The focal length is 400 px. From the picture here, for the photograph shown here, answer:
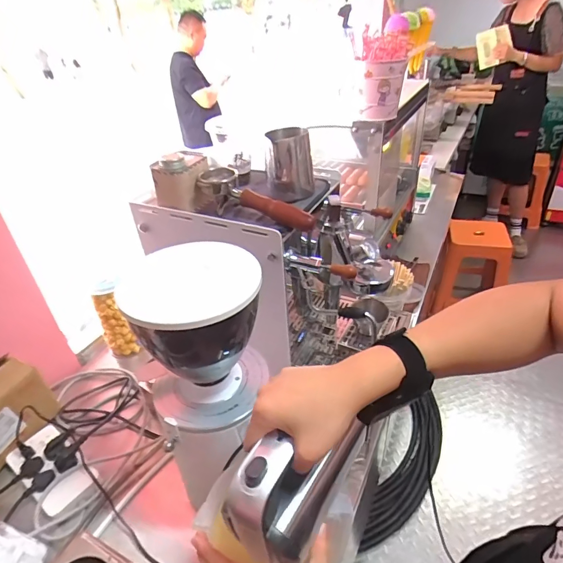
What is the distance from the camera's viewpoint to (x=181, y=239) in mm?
712

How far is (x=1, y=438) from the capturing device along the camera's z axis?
2.372ft

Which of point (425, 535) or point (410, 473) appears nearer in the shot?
point (425, 535)

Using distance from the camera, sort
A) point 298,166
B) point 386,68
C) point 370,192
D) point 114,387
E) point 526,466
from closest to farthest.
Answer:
1. point 298,166
2. point 386,68
3. point 114,387
4. point 370,192
5. point 526,466

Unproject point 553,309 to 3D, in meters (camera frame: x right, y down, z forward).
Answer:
(0.247, 0.025, 0.360)

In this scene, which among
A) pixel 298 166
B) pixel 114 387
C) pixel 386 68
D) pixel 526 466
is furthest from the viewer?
pixel 526 466

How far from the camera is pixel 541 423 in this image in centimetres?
156.4

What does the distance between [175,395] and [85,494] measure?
299 mm

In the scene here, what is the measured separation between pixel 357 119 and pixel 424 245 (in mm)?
739

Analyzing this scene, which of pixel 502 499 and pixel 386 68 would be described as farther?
pixel 502 499

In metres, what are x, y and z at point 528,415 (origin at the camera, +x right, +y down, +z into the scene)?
(0.988, 0.536, 1.582)

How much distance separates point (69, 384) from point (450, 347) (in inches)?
33.38

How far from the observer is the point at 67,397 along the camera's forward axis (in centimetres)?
88.6

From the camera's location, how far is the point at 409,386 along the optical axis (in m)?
0.372

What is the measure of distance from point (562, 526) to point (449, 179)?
1692mm

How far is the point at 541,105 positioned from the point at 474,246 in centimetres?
110.9

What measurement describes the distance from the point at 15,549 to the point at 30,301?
0.471 m

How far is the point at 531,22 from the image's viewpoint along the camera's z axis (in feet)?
6.134

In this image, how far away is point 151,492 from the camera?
68.2cm

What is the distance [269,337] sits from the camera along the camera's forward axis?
2.470 ft

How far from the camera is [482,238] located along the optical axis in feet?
6.221

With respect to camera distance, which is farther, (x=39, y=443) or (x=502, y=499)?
(x=502, y=499)

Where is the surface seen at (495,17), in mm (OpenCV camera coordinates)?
(1032, -1276, 1913)
